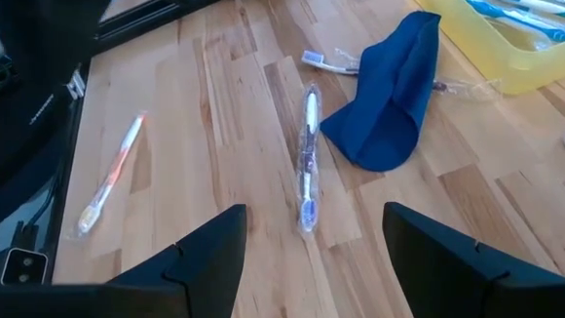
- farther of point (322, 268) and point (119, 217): Point (119, 217)
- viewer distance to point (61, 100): 104 centimetres
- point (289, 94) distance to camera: 42 centimetres
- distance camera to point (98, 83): 57 centimetres
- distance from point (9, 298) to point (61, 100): 124 centimetres
